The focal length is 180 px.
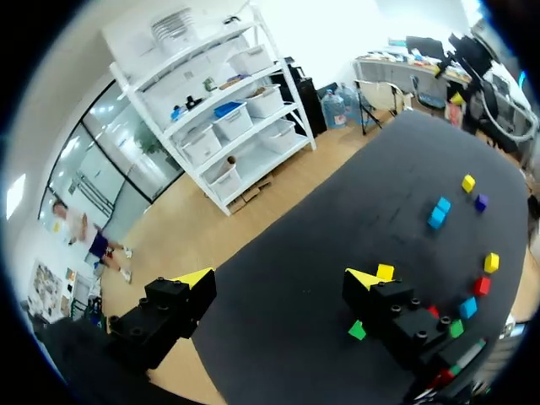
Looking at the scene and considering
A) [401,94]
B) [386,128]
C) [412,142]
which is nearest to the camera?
[412,142]

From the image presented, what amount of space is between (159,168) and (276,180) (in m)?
2.11

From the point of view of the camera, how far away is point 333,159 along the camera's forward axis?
1.58 metres

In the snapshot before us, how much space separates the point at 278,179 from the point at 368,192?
131.8 cm

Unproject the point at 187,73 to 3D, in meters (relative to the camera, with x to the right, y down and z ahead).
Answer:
(-0.813, -1.190, 1.108)

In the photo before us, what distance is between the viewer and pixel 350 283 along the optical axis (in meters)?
0.10

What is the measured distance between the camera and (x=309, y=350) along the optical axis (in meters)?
0.25

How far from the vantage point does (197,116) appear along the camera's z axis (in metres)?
1.37

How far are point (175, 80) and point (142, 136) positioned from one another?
1471 mm

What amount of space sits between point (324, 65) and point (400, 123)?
1.93m

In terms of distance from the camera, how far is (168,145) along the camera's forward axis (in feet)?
3.40

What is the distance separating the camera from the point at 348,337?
0.782 feet

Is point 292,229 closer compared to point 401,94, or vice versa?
point 292,229

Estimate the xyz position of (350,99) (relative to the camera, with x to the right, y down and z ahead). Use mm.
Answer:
(823, -1210, 1640)

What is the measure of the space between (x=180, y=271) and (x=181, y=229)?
0.52m

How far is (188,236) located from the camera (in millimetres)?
1686

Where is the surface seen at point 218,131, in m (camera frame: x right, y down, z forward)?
(-0.477, -0.604, 1.284)

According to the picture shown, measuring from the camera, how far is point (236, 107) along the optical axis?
1.19 metres

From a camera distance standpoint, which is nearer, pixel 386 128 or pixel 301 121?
pixel 386 128

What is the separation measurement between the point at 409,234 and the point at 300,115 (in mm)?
1501

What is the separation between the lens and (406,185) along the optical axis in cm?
37.5

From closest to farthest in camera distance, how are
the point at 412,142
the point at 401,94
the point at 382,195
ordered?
the point at 382,195
the point at 412,142
the point at 401,94

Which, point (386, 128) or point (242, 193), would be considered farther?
point (242, 193)
